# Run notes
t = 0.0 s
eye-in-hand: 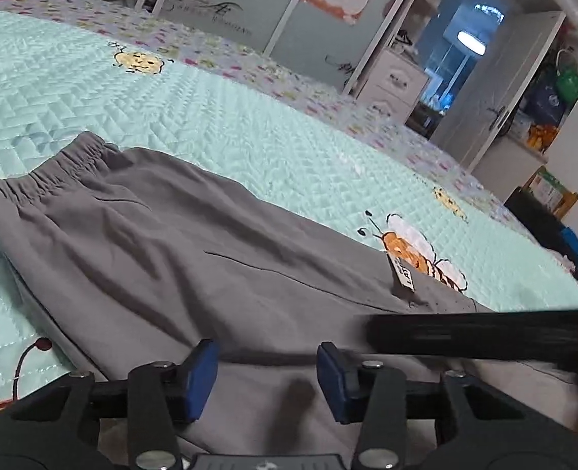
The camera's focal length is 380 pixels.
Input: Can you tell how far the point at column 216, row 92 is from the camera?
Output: 50.5 centimetres
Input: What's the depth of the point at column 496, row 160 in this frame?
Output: 266.3 centimetres
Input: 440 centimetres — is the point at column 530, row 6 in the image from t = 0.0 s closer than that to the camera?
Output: yes
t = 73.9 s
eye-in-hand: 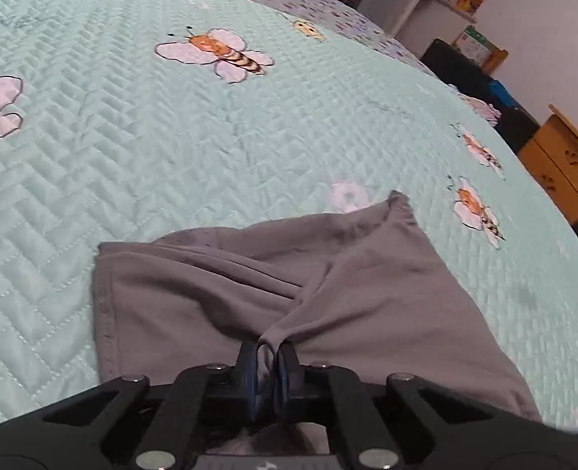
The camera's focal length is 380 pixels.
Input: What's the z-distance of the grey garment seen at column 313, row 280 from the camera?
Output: 20.5 centimetres
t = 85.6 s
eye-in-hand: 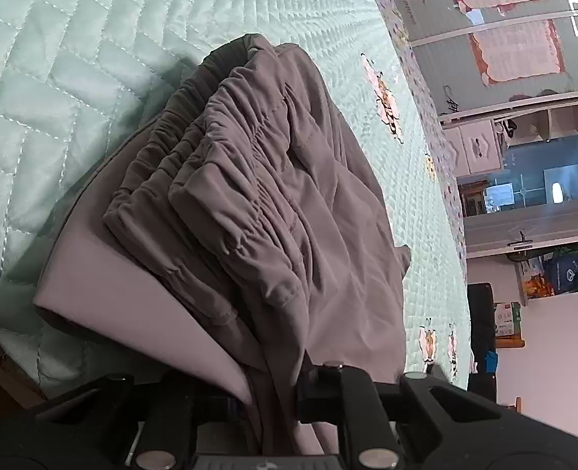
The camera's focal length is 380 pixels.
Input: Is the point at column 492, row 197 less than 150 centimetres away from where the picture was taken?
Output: no
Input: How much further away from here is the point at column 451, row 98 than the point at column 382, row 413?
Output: 227.6 centimetres
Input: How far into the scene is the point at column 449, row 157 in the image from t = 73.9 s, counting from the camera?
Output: 57.3 centimetres
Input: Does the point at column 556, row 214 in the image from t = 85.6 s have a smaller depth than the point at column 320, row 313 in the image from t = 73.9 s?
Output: no
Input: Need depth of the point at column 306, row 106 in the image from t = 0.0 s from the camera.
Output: 77.5 centimetres
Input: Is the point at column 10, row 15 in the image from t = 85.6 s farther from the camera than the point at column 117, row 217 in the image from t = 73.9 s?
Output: no
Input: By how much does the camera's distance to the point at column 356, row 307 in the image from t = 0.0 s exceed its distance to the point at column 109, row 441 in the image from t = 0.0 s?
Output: 10.8 centimetres
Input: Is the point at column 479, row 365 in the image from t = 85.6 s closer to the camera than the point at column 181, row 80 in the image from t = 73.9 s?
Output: no
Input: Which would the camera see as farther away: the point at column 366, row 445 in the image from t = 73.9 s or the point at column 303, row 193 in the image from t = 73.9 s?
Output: the point at column 303, row 193 in the image from t = 73.9 s
